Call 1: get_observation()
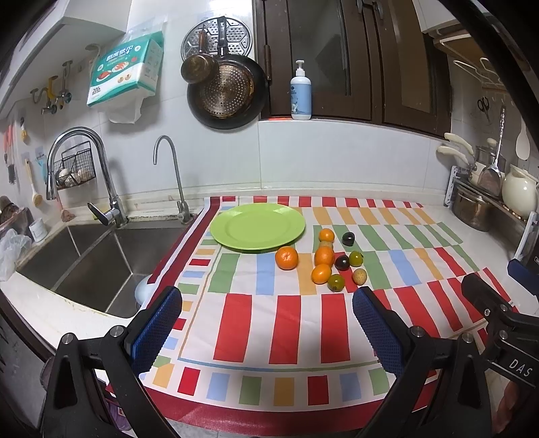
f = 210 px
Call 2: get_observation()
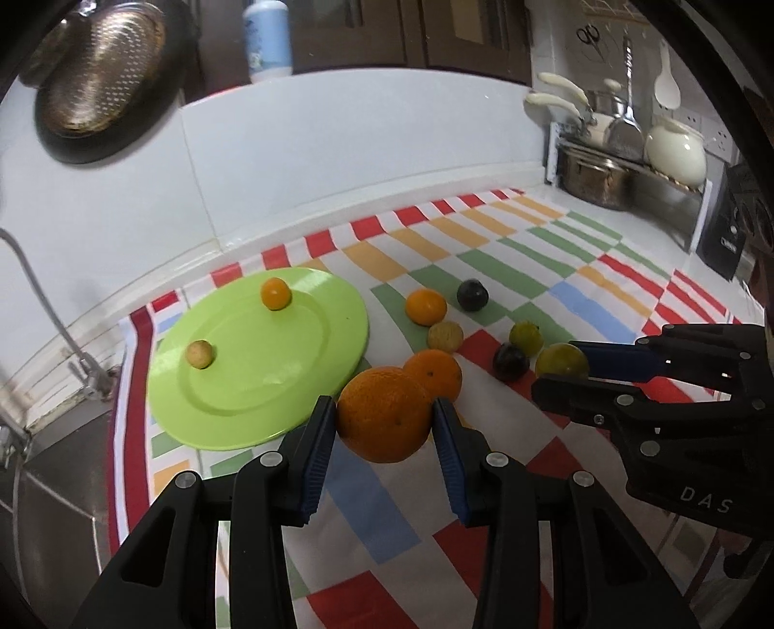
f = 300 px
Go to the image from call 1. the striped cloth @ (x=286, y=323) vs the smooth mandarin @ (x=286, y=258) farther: The smooth mandarin
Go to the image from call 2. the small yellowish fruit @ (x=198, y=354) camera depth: 23 cm
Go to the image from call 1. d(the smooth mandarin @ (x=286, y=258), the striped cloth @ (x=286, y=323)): 12 cm
